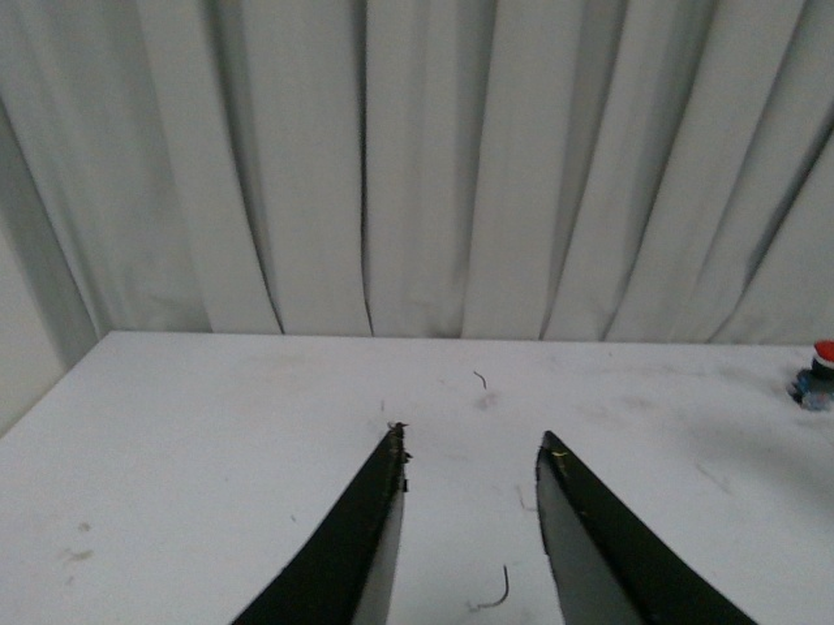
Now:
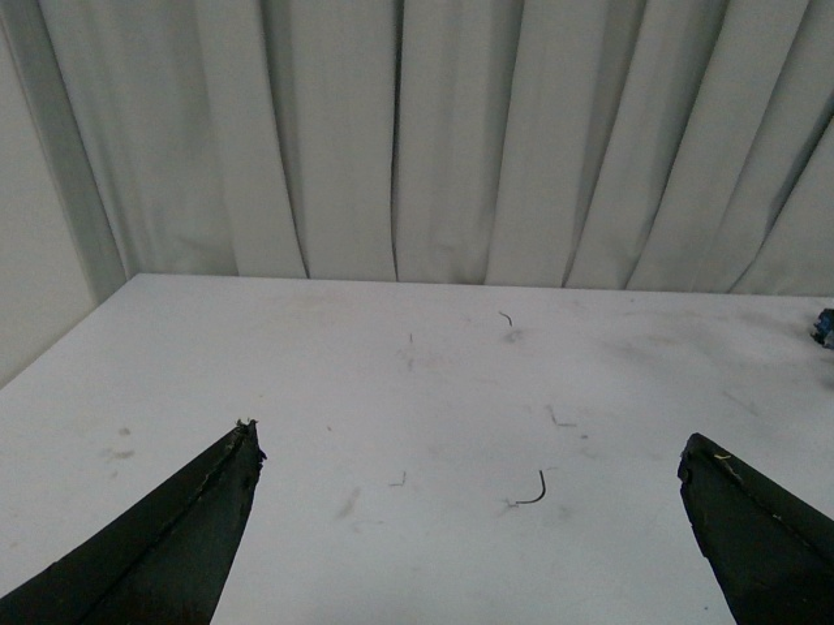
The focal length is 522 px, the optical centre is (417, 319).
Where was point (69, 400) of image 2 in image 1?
[30, 487]
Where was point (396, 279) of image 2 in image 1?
[371, 334]
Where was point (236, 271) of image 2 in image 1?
[209, 327]
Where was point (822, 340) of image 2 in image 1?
[800, 399]
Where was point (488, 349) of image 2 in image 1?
[459, 417]
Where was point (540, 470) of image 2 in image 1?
[504, 566]
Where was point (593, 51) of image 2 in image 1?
[562, 118]
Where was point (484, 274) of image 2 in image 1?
[459, 328]
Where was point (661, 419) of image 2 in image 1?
[631, 501]
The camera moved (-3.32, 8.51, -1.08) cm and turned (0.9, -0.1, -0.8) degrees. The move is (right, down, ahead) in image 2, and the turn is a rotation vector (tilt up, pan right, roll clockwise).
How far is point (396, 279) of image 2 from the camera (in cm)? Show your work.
In image 1: (371, 334)
Lens distortion: small
Corrected for the turn = (371, 334) rotated by (-0.9, 0.1, 0.8) degrees = (372, 342)
Disparity in y = 342 - 279 = 63 px
Pixels from centre = 342 - 319 = 23 px
Depth = (focal length * move down - pixels from centre * move ahead) / disparity = (522 * 8.51 - 23 * (-1.08)) / 63 = (4442.22 - (-24.84)) / 63 = 4467.06 / 63 = 70.9 cm
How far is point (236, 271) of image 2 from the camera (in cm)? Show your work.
In image 1: (209, 327)
Lens distortion: small
Corrected for the turn = (209, 327) rotated by (-0.9, 0.1, 0.8) degrees = (210, 332)
Disparity in y = 332 - 271 = 61 px
Pixels from centre = 332 - 319 = 13 px
Depth = (focal length * move down - pixels from centre * move ahead) / disparity = (522 * 8.51 - 13 * (-1.08)) / 61 = (4442.22 - (-14.04)) / 61 = 4456.26 / 61 = 73.1 cm
